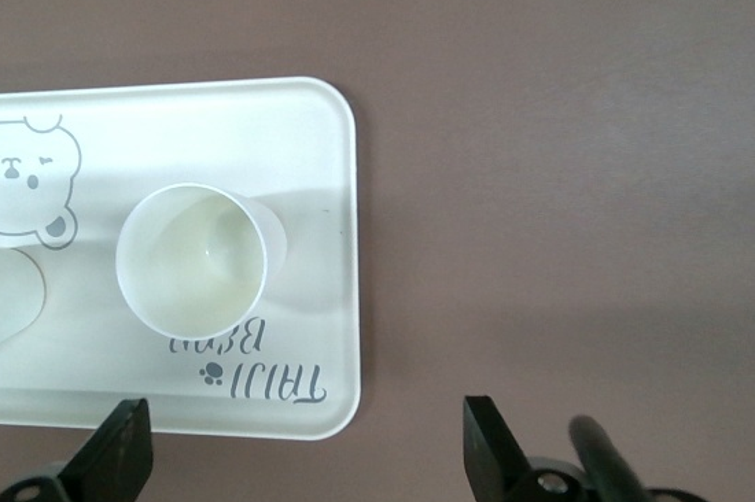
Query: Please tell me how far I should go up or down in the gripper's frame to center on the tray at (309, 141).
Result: It's 83 millimetres up in the gripper's frame.
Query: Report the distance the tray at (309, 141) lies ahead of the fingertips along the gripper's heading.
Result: Roughly 172 millimetres ahead of the tips.
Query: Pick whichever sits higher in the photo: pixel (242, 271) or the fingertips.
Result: In the photo, pixel (242, 271) appears higher than the fingertips.
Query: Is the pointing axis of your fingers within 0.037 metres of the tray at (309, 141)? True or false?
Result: false
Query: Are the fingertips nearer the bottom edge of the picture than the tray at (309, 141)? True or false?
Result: True.
